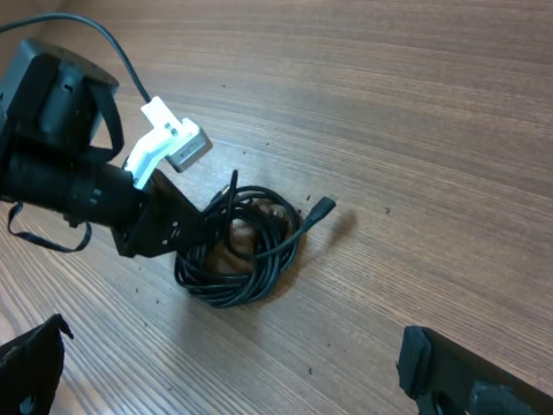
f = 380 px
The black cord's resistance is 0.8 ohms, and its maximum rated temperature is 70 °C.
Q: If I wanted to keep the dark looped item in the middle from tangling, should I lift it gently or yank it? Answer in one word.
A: Gently
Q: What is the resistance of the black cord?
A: The black cord's resistance is 0.8 ohms.
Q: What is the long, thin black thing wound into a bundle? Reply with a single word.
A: Cable
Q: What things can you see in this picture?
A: A coiled black cable, a white and grey piece attached to a dark cord, and black robot or gripper parts are on or above a brown wood-grain surface.
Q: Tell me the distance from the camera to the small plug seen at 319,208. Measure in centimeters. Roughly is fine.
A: 36 centimeters
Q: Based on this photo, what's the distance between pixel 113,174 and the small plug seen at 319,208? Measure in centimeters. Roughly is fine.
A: 19 centimeters
